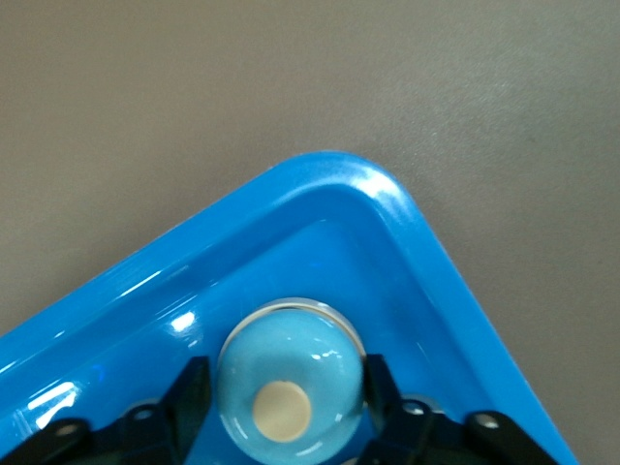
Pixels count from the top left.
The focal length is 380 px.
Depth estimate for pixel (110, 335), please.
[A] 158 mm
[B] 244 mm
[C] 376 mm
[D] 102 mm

A

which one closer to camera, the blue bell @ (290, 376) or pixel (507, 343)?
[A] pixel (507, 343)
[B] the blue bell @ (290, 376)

B

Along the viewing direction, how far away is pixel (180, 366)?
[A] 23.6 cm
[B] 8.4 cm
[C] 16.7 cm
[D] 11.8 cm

C

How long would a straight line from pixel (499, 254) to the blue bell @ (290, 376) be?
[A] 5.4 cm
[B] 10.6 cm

B

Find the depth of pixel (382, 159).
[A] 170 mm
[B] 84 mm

A

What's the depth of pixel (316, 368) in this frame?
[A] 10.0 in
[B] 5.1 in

B

